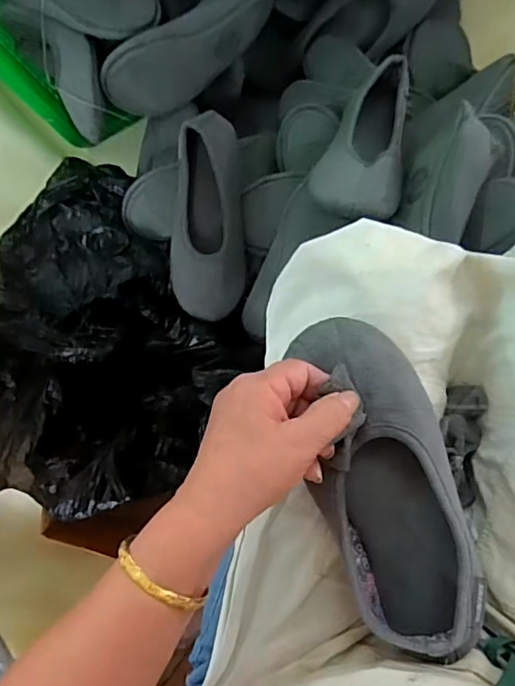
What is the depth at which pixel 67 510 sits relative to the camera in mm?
604

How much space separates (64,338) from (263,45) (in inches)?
20.59

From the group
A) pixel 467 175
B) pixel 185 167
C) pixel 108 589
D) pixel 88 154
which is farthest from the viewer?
pixel 88 154

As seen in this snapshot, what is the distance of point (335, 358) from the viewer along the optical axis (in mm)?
352

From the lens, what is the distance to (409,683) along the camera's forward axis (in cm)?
28.7

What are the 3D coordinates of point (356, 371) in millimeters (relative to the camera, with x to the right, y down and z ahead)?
(64, 20, 350)

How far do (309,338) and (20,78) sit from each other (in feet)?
2.18

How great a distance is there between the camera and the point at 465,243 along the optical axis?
0.58m

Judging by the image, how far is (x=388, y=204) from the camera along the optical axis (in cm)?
57.5

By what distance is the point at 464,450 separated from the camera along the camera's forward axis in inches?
16.20

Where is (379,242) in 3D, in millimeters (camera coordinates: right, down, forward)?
(90, -71, 410)

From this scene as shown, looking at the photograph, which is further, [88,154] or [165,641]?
[88,154]

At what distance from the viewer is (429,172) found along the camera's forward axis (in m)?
0.57

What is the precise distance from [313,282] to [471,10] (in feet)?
2.31

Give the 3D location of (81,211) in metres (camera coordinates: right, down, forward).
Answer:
(-0.227, -0.165, 0.752)

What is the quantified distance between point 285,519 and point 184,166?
1.556 feet

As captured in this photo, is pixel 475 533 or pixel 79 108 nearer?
pixel 475 533

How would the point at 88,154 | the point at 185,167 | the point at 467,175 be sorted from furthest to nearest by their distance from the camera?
the point at 88,154, the point at 185,167, the point at 467,175

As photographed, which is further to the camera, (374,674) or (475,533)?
(475,533)

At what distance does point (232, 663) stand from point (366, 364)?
0.806ft

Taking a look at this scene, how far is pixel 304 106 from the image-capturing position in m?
0.74

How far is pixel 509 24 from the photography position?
35.40 inches

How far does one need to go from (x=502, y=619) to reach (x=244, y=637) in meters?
0.19
